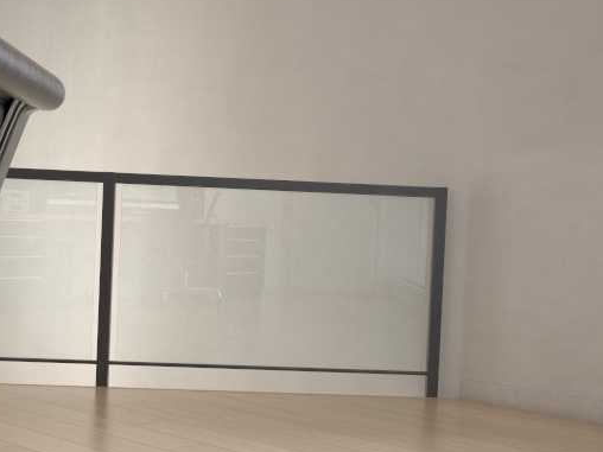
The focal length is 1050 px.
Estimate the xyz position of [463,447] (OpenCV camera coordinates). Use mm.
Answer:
(608, 833, 3929)

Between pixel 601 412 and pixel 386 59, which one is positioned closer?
pixel 601 412

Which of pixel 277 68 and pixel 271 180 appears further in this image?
pixel 277 68

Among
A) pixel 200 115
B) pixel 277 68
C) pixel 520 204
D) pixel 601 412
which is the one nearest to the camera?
pixel 601 412

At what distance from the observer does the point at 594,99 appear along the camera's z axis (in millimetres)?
4583

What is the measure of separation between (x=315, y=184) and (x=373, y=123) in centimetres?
63

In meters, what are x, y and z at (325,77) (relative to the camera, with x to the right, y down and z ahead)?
(0.13, -0.79, 5.61)

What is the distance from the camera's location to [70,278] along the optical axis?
492cm

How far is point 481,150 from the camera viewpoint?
4958 millimetres

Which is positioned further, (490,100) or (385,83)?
(385,83)

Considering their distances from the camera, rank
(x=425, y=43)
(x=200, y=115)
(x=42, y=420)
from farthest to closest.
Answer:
(x=200, y=115) → (x=425, y=43) → (x=42, y=420)

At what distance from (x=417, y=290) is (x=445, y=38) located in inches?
48.3

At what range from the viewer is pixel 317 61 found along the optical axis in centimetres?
565

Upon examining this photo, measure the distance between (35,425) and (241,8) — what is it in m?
2.93

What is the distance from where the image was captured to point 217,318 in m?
4.96

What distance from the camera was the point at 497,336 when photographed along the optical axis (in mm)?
4877

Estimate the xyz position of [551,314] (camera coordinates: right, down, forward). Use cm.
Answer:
(112, 40, 470)

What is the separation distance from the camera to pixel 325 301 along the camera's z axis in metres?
4.98

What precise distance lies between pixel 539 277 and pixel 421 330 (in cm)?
63

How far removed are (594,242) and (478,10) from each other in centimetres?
125

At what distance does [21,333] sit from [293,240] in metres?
1.34

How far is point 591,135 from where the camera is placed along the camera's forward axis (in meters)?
4.59

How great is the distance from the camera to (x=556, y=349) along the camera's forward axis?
4.68 m
